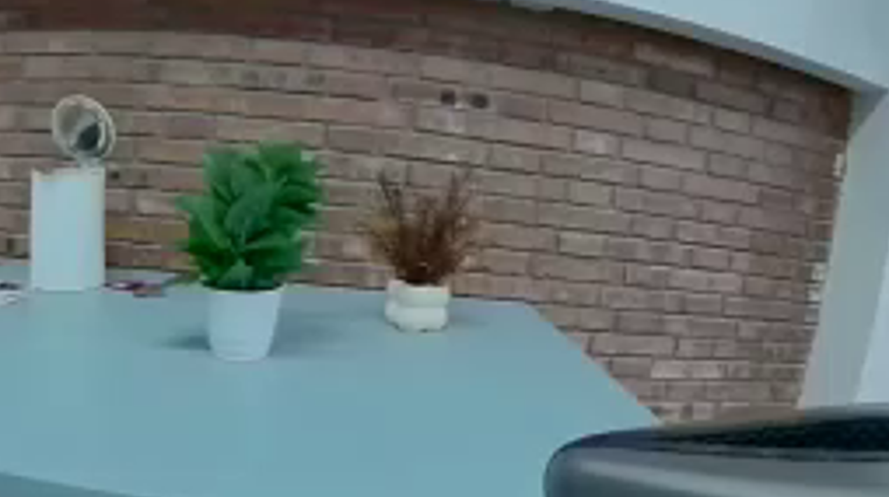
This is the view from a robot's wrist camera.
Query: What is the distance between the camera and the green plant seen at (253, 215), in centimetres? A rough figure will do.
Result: That's 58 centimetres.
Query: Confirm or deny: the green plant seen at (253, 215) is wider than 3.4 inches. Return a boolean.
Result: True
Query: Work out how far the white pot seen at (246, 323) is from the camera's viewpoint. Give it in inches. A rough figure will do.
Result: Looks like 24 inches.
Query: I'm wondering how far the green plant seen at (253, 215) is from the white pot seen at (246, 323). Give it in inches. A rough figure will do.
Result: 5 inches
